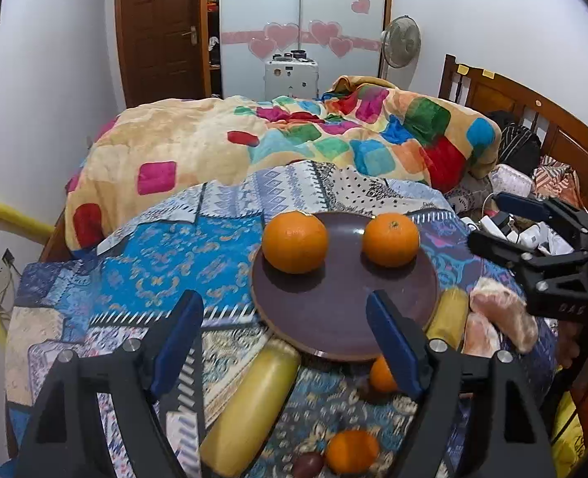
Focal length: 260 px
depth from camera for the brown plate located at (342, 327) Approx. 21.9cm.
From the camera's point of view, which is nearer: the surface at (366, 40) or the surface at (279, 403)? The surface at (279, 403).
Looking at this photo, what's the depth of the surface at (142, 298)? Approx. 23.6cm.
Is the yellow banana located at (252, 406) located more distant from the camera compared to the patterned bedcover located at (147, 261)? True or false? False.
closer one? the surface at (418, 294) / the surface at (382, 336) The surface at (382, 336).
